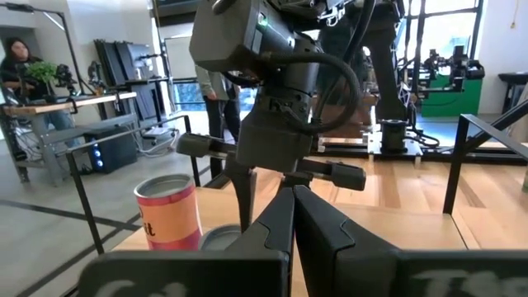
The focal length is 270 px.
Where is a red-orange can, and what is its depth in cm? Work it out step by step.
Location: (169, 216)
Opposite edges: (141, 218), (197, 209)
Size in pixels = sqrt((197 - 141)**2 + (218 - 209)**2) = 57 px
Real size ~ 6.0 cm
Depth = focal length * real size / size in pixels = 270 * 6.0 / 57 = 28.4 cm
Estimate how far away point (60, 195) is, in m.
2.610
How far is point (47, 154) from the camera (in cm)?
280.7
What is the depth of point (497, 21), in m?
3.468
